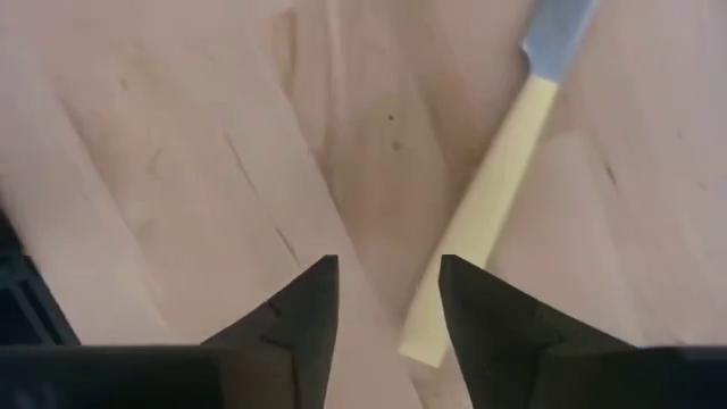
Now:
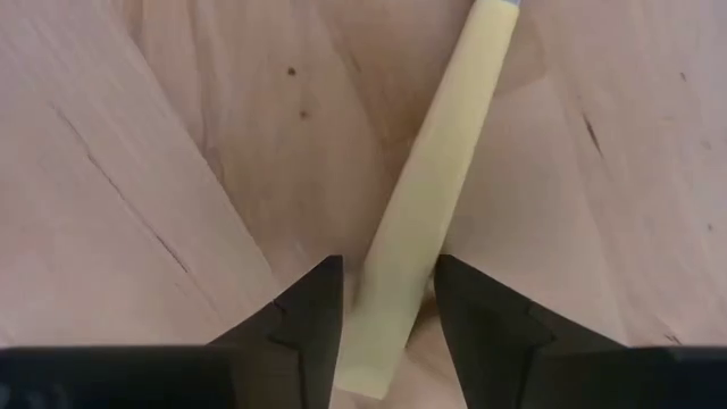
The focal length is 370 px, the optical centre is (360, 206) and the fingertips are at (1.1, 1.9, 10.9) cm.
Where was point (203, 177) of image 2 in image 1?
[318, 187]
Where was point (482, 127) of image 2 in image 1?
[526, 167]
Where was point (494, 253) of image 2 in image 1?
[531, 257]
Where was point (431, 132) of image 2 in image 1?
[487, 167]
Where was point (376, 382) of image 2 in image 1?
[433, 352]
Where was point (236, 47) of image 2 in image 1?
[355, 99]
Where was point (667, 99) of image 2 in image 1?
[671, 152]
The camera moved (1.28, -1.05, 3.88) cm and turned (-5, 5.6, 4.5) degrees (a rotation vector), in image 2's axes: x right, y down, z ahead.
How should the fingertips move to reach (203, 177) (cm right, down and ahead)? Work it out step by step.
Same point in image 1: (318, 187)
Lens distortion: small
With the camera's turn undone = (318, 187) rotated by (5, -5.6, -4.5) degrees = (278, 159)
Parallax in x = 278 - 203 = 75 px
Pixels from centre = 278 - 360 = -82 px
Depth = (focal length * move right - pixels from centre * move ahead) / parallax = (370 * 1.28 - (-82) * 3.88) / 75 = (473.6 - (-318.16)) / 75 = 791.76 / 75 = 10.6 cm
Right of the camera = (x - centre x) * depth / focal length = (203 - 360) * 10.6 / 370 = -4.5 cm
Down from the camera = (y - centre y) * depth / focal length = (177 - 206) * 10.6 / 370 = -0.8 cm
Offset = (right, down, depth) - fingertips = (-4.5, -0.8, 10.6) - (1.1, 1.9, 10.9) = (-5.6, -2.7, -0.3) cm
Would closing now pinch that exact spot? no
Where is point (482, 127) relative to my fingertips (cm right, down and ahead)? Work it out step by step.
Same point in image 1: (526, 167)
Lens distortion: small
With the camera's turn undone = (526, 167) rotated by (5, -5.6, -4.5) degrees = (482, 125)
Parallax in y = 125 - 127 = -2 px, too small to triangulate
Depth: about 9.7 cm
Right of the camera = (x - centre x) * depth / focal length = (482 - 360) * 9.7 / 370 = 3.2 cm
Down from the camera = (y - centre y) * depth / focal length = (127 - 206) * 9.7 / 370 = -2.1 cm
Offset = (right, down, depth) - fingertips = (3.2, -2.1, 9.7) - (1.1, 1.9, 10.9) = (2.1, -4.0, -1.2) cm
Would closing now pinch that exact spot? no
